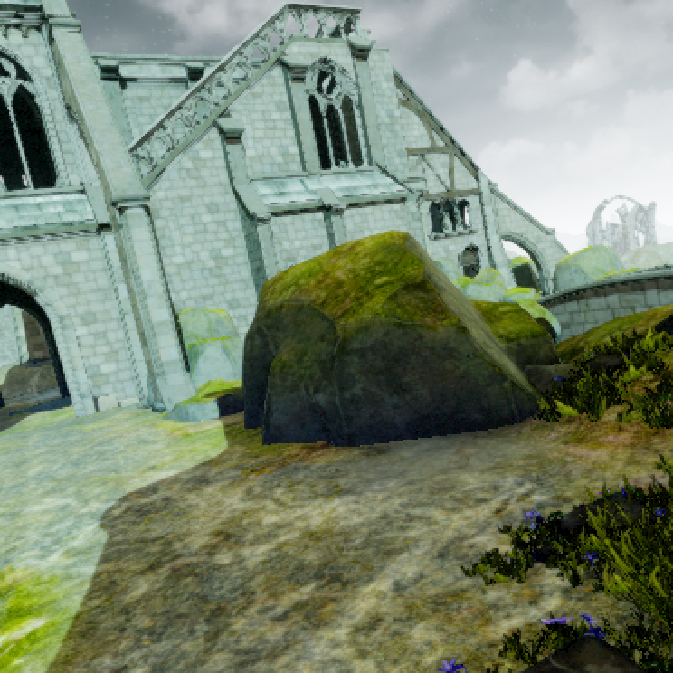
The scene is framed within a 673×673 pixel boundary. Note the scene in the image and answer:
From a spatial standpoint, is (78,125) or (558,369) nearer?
(558,369)

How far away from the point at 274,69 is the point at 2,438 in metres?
16.6

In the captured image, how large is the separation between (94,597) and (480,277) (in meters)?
24.1

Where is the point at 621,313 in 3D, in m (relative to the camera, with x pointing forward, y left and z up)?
(21.86, -11.07, 0.84)

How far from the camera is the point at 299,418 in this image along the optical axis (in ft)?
31.7

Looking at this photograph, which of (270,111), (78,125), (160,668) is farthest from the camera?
(270,111)

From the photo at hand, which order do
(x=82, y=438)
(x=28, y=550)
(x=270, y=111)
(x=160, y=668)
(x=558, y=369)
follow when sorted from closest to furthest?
1. (x=160, y=668)
2. (x=28, y=550)
3. (x=558, y=369)
4. (x=82, y=438)
5. (x=270, y=111)

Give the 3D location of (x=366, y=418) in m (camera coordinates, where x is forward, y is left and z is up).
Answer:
(8.77, -0.48, -1.28)

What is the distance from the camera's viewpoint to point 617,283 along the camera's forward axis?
21636 mm

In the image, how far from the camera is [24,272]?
18.3 metres

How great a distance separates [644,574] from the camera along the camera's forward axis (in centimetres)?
353

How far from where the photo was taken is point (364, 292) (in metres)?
10.2

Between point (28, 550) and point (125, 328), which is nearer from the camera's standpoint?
point (28, 550)

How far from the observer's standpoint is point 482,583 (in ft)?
13.5

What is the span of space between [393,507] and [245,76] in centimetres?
2134

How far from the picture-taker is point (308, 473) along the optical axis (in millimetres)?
7863

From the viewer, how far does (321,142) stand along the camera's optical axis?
31.4m

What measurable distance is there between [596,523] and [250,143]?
21767mm

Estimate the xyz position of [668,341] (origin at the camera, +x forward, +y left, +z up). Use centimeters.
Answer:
(881, -524, -8)

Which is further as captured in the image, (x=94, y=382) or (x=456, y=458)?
(x=94, y=382)

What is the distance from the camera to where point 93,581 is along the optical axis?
227 inches

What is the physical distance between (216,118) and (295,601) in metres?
21.1

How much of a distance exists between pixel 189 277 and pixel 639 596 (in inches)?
807
